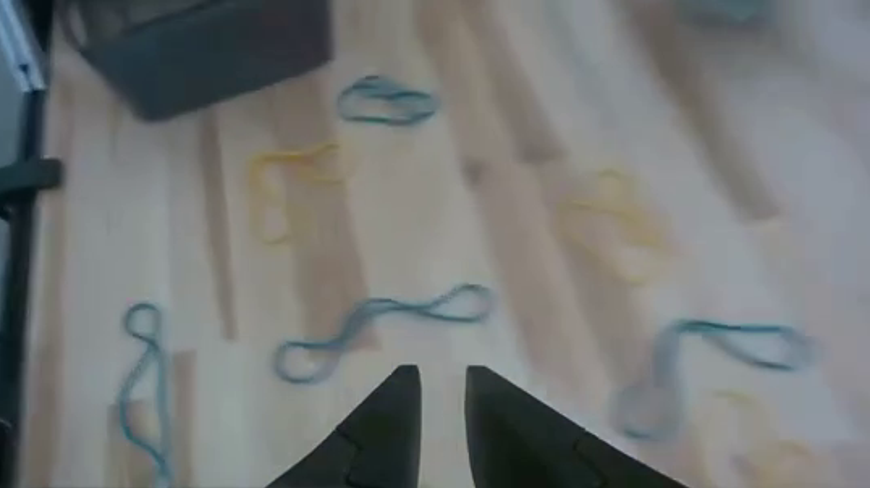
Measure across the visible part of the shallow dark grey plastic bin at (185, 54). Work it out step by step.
True size ~ 17.8 cm
Opposite edges: (86, 59), (329, 59)
Size in pixels = 329 - 86 = 243 px
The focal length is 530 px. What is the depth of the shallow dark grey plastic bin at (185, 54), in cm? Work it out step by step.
Distance = focal length * true size / size in pixels = 530 * 17.8 / 243 = 38.8 cm
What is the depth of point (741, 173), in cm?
38.2
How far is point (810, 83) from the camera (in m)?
0.41
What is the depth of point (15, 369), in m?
0.34
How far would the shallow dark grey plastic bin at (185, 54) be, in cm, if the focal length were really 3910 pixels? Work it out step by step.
Distance = focal length * true size / size in pixels = 3910 * 17.8 / 243 = 286.4 cm
